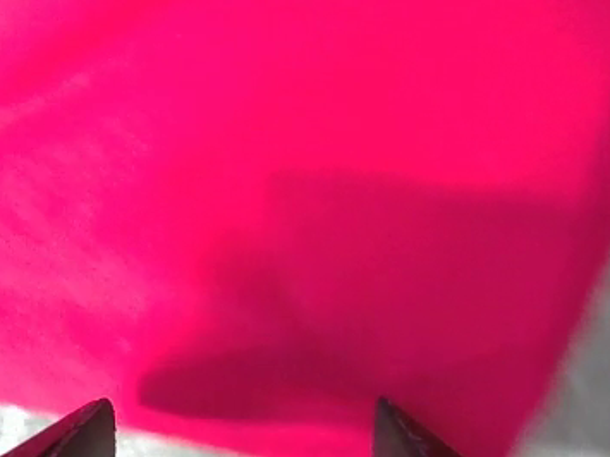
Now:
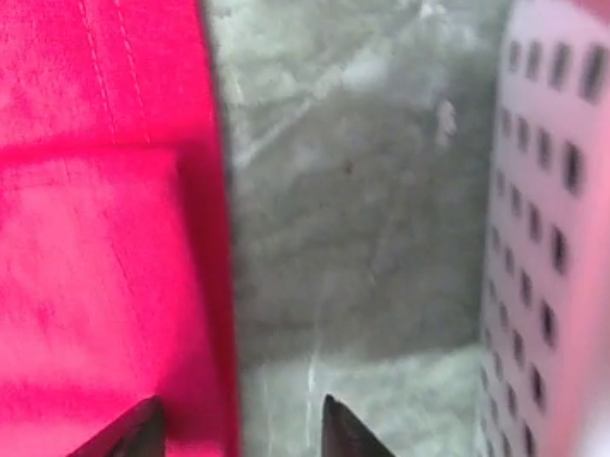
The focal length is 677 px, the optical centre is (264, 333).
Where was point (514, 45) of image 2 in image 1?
out of view
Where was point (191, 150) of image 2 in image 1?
moved
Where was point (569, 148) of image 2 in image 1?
out of view
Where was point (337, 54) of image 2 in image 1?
out of view
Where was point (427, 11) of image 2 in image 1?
out of view
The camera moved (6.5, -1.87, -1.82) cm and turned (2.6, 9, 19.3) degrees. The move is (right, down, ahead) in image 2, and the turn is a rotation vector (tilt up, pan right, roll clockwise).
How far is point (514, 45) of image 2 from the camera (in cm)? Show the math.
In image 1: out of view, so can't triangulate
Depth by eye ~ 11.3 cm
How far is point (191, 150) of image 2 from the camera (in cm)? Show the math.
In image 1: it moved, so can't triangulate
Depth by eye ~ 13.2 cm
